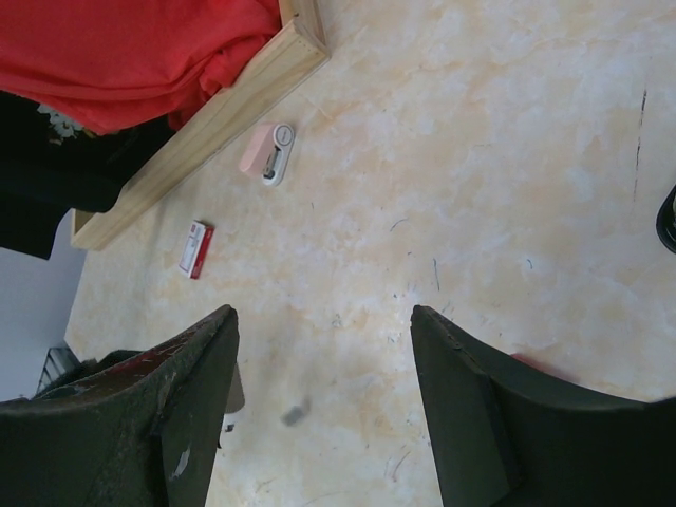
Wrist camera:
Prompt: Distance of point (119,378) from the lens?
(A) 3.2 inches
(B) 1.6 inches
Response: A

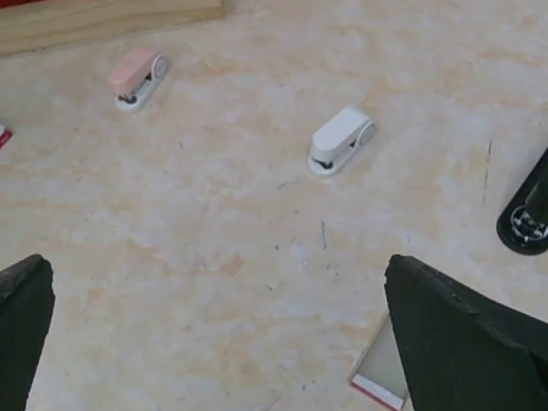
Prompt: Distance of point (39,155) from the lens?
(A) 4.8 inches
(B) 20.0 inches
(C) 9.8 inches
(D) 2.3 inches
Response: B

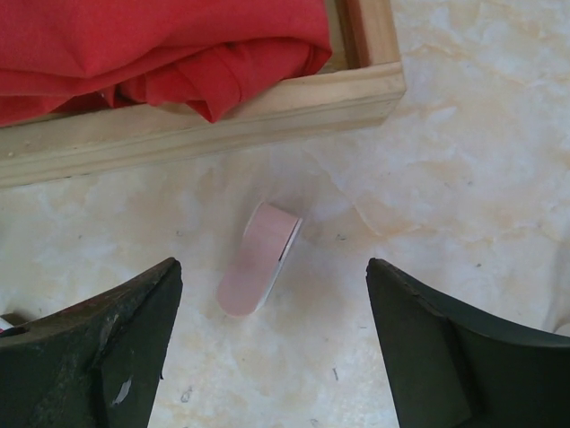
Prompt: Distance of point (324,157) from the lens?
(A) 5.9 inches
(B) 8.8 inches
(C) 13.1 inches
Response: B

